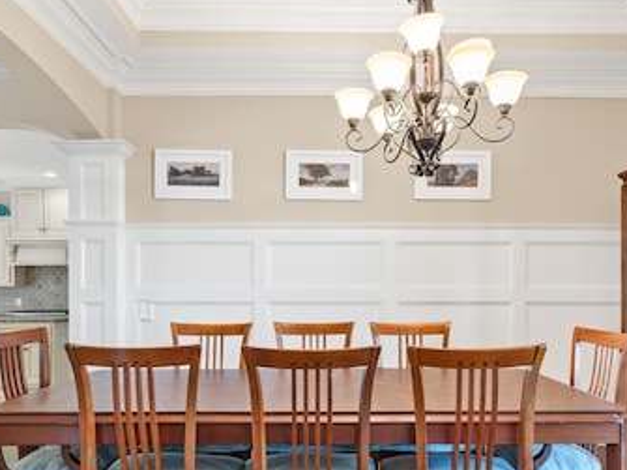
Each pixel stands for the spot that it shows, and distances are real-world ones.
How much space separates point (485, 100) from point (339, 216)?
1.32m

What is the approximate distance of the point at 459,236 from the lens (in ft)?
13.2

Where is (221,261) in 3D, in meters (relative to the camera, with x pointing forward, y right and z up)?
(4.08, -0.65, -0.20)

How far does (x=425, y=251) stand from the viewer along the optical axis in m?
4.04

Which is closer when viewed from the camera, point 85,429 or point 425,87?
point 85,429

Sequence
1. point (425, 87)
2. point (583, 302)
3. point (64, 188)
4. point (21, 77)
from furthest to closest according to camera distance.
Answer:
point (64, 188)
point (583, 302)
point (21, 77)
point (425, 87)

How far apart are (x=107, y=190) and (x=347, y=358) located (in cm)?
286

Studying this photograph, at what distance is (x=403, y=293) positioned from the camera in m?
4.02

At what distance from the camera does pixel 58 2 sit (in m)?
3.21

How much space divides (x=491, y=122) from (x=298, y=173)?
4.67ft

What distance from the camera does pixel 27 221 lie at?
7.23 meters

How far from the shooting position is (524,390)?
5.93ft

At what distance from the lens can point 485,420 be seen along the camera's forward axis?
183cm

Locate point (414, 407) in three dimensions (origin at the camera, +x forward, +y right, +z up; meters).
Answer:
(1.88, 0.35, -0.59)

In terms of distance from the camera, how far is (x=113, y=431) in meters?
1.90

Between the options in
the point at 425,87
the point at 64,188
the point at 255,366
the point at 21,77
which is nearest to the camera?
the point at 255,366

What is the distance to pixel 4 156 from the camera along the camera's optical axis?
20.8ft

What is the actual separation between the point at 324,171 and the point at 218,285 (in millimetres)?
1112

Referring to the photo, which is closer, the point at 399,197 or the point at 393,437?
the point at 393,437

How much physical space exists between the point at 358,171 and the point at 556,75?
1.53 metres

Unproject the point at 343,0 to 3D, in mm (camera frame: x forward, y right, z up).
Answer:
(3656, 193, 1425)

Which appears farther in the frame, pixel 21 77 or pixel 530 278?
pixel 530 278

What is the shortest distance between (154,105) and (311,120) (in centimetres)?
113
